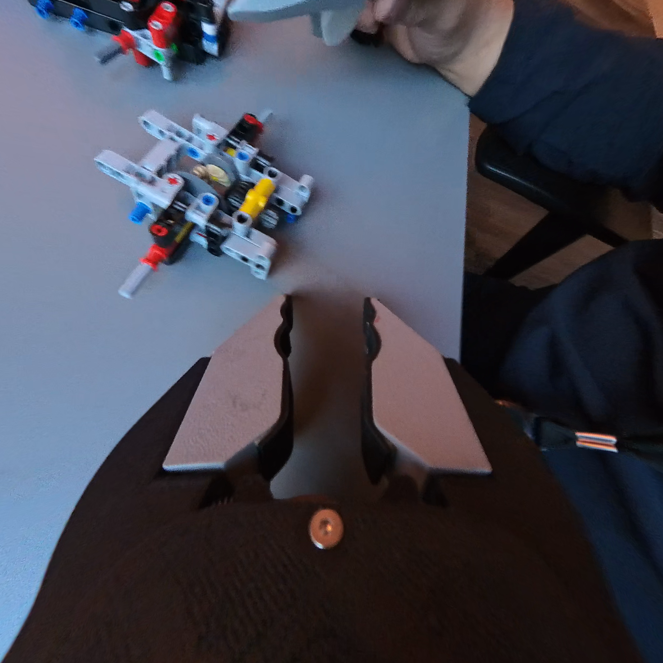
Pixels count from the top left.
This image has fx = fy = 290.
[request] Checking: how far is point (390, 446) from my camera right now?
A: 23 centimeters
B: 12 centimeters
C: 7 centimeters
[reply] C
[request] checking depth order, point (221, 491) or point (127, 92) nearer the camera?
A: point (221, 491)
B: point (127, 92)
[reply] A
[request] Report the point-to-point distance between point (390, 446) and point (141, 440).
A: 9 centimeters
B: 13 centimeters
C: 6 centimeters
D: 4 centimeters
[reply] C
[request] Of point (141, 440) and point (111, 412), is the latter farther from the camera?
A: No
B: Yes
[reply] B
